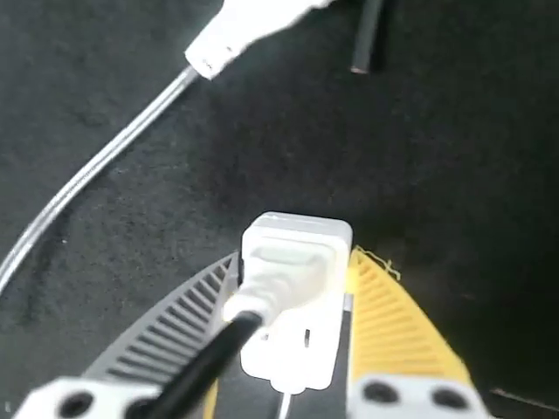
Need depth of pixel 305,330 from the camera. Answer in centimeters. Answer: 11.8 cm
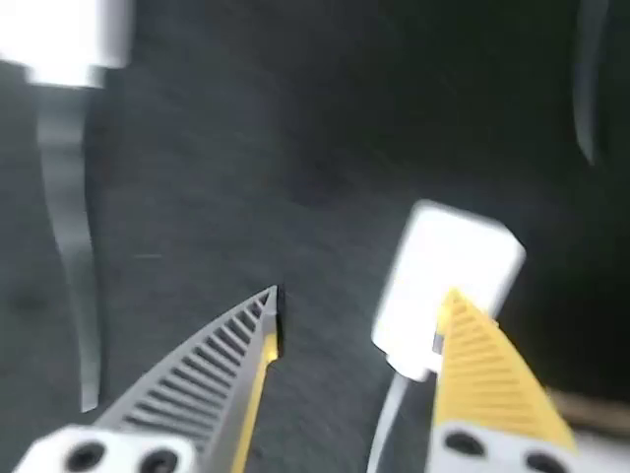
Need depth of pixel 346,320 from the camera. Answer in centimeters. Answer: 16.8 cm
